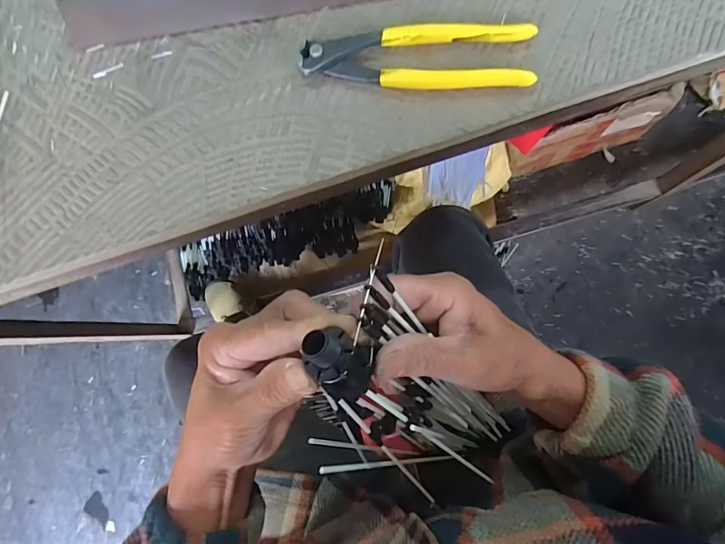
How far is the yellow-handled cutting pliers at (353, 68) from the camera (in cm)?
30.6
